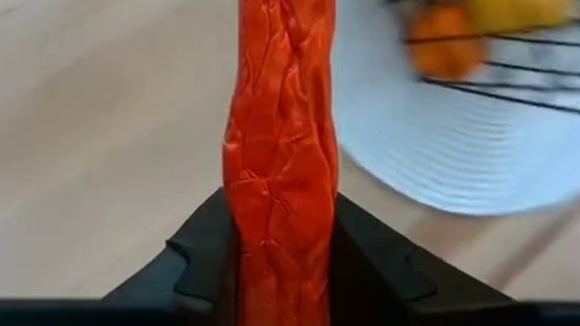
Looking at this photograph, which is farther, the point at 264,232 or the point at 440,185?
the point at 440,185

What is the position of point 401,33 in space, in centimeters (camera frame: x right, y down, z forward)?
(6.5, -7.7, 27.1)

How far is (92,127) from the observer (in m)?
0.202

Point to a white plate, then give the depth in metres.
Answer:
[466,155], 0.305 metres

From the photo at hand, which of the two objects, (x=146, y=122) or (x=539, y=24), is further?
(x=539, y=24)

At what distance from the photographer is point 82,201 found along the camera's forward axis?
20.5cm

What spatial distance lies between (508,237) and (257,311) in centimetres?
29.6

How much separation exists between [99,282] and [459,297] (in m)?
0.192

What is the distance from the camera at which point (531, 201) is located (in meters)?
0.338

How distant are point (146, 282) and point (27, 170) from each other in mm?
163

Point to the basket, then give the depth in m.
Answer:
(579, 85), 0.346 m

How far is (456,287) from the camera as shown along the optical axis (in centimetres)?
6.7

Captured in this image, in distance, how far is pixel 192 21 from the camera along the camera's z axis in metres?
0.217

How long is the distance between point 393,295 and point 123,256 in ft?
0.587

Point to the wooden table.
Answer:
(0, 113)

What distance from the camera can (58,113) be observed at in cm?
19.5

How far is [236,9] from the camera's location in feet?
0.741

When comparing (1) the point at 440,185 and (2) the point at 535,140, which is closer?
(1) the point at 440,185

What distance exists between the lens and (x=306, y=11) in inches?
3.02

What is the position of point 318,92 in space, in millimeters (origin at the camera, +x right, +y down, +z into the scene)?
(5, -12, 79)
